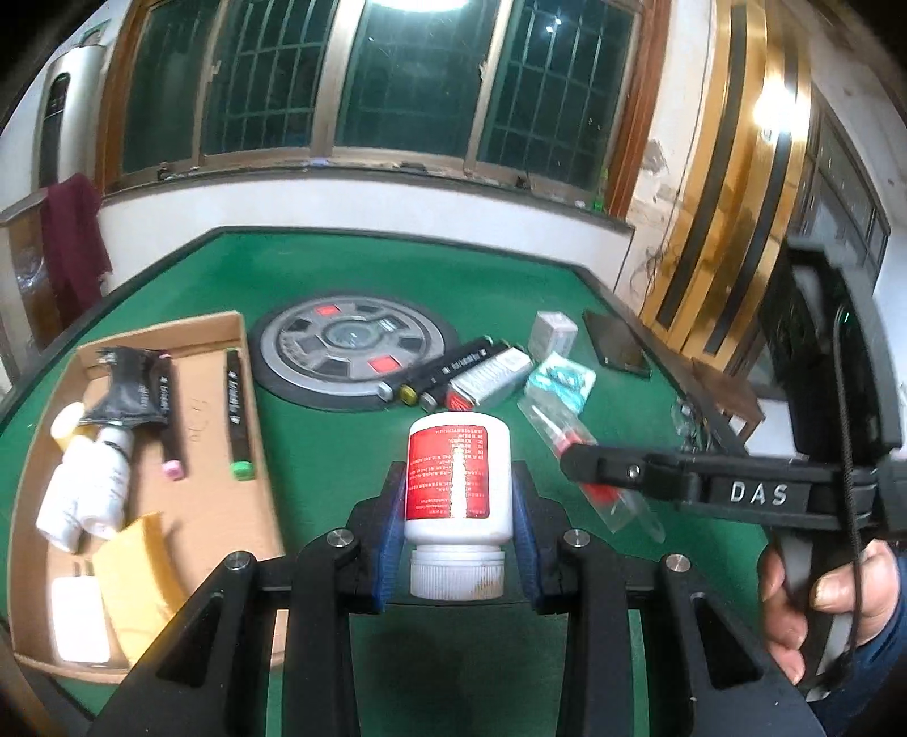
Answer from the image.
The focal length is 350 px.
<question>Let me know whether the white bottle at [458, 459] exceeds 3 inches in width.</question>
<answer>Nope.</answer>
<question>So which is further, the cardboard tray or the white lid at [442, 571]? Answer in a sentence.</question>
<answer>Of the pair the cardboard tray and the white lid at [442, 571], the one farther out is the cardboard tray.</answer>
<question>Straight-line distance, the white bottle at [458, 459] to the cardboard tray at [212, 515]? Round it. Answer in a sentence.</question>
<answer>Between the white bottle at [458, 459] and the cardboard tray at [212, 515], the distance is 7 inches.</answer>
